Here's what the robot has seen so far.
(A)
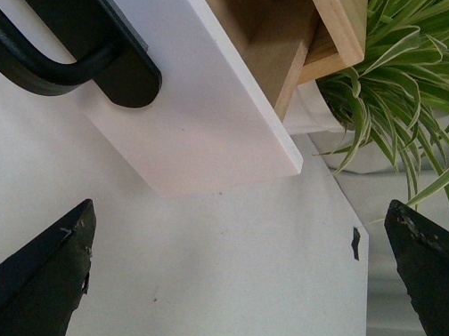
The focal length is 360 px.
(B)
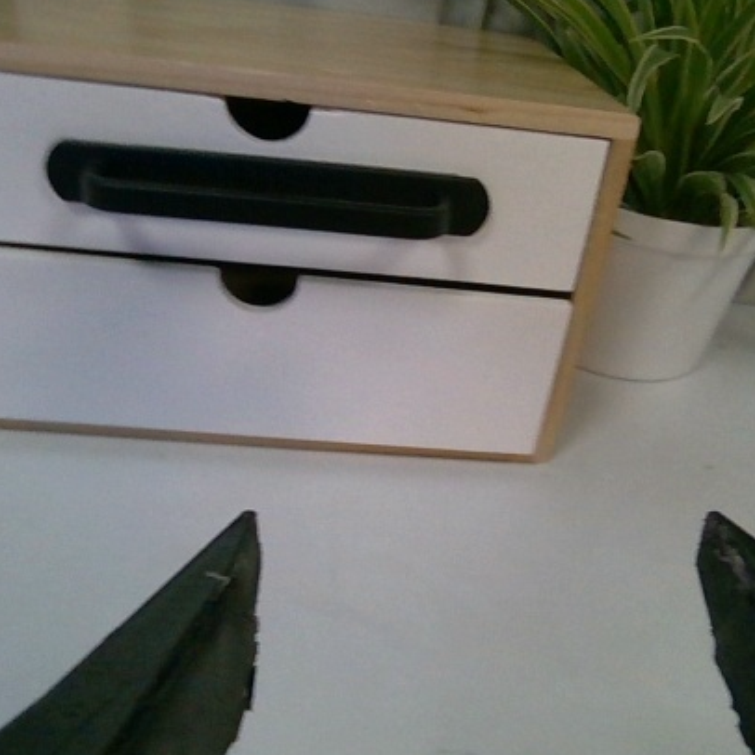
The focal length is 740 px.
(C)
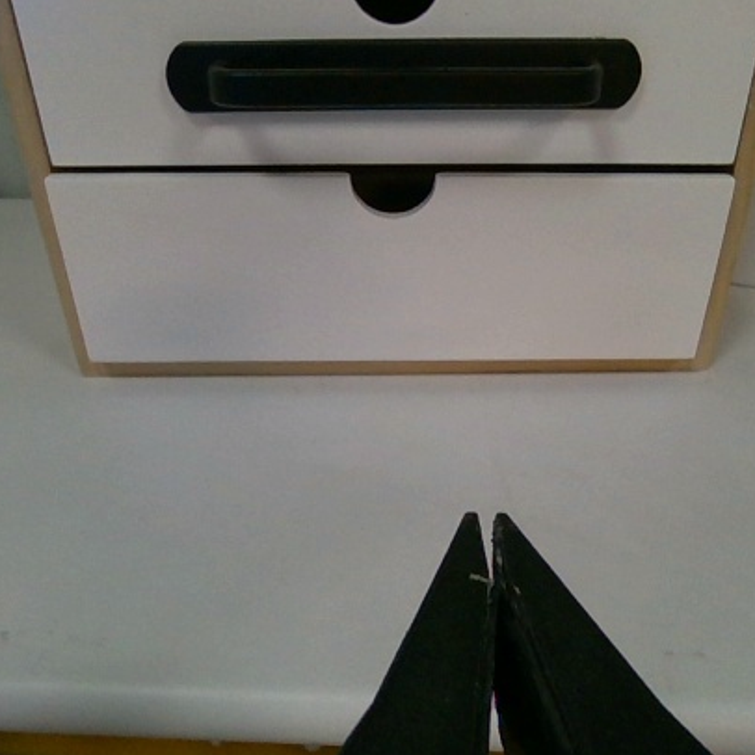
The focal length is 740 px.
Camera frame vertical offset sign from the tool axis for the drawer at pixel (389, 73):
up
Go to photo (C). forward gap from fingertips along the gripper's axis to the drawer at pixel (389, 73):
9 inches
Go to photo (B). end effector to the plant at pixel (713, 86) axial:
15 inches
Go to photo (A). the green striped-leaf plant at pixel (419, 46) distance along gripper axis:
8 inches
